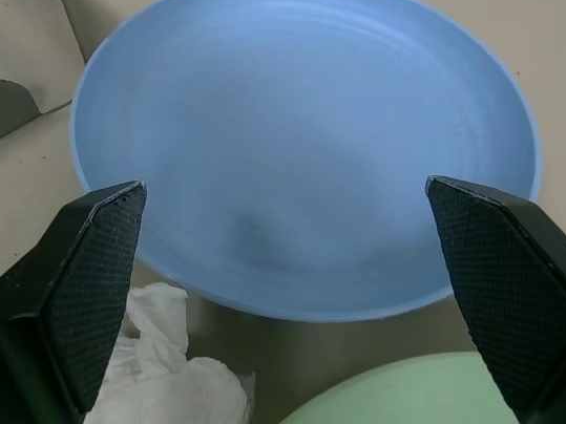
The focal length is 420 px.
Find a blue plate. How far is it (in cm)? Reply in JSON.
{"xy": [305, 141], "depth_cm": 19.5}
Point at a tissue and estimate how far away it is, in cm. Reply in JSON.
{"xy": [174, 373], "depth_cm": 11.4}
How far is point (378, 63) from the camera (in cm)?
22.8
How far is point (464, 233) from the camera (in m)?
0.084
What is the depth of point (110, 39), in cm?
19.2
